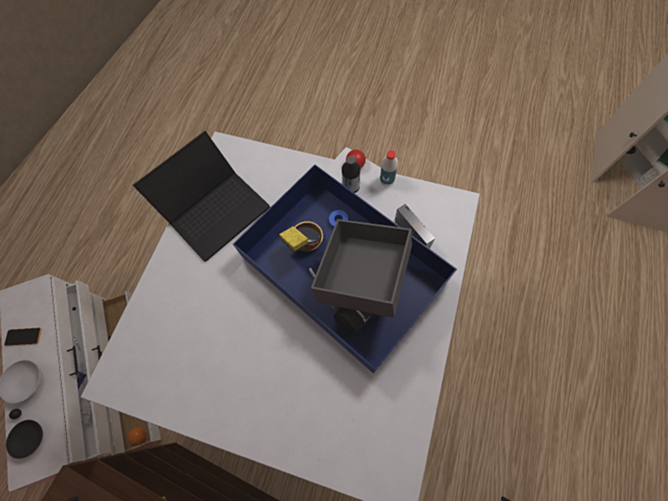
Input: how far past the sponge seen at (x=294, y=239) is the laptop seen at (x=202, y=196), depth-wise
Roughly is fine. Tell me briefly.
Output: Depth-wise, the laptop seen at (x=202, y=196) exceeds the sponge seen at (x=294, y=239) by 0.2 meters.
Input: how far past the bin seen at (x=363, y=267) is pixel (x=584, y=414), depth-wise
Roughly is fine. Tell me briefly.
Output: Depth-wise, pixel (x=584, y=414) exceeds the bin seen at (x=363, y=267) by 0.7 meters.
Input: how far past pixel (x=247, y=202) is pixel (x=135, y=199), depth-wise
Roughly is fine. Tell me briefly.
Output: Depth-wise, pixel (x=135, y=199) exceeds pixel (x=247, y=202) by 1.1 meters.
